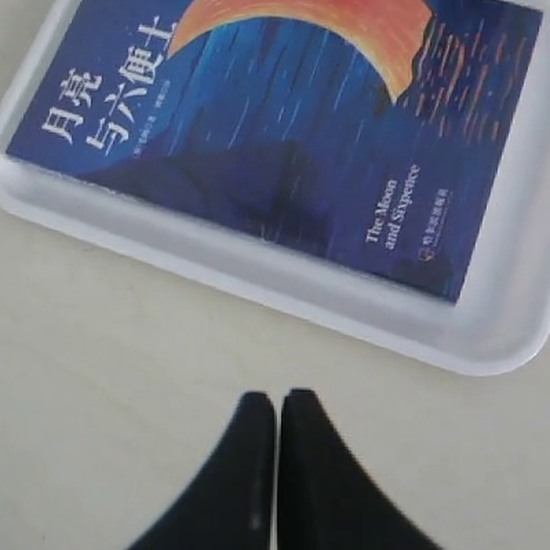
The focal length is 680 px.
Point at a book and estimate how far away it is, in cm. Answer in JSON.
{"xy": [317, 108], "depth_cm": 31.0}
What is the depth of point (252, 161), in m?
0.30
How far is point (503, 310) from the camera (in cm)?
28.7
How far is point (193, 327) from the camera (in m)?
0.29
